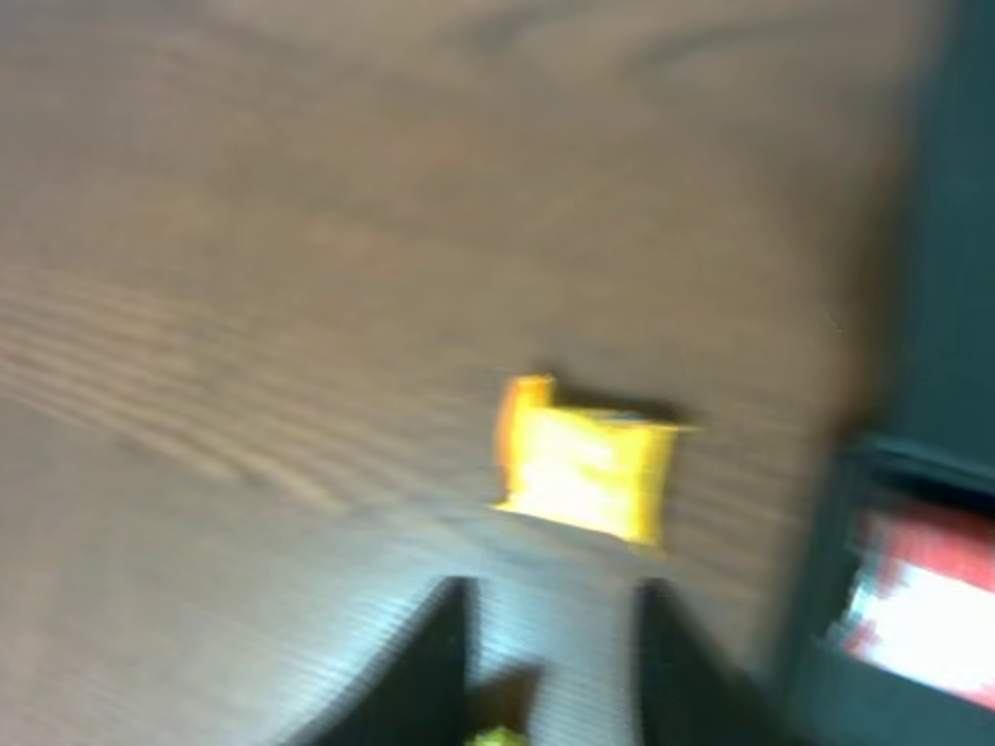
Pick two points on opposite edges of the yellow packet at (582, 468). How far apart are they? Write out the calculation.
Actual size ≈ 5.0 cm
Edge pixels: (568, 522), (597, 412)
Apparent size = √((597 − 568)² + (522 − 412)²) = 114 px
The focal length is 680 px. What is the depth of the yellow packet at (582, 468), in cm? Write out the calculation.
Distance = focal length × actual size / apparent size = 680 × 5.0 / 114 = 29.8 cm
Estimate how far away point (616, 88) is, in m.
0.330
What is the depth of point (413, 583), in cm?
32.1
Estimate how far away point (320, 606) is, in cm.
32.8
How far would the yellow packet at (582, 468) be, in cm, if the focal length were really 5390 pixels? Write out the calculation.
Distance = focal length × actual size / apparent size = 5390 × 5.0 / 114 = 236.4 cm
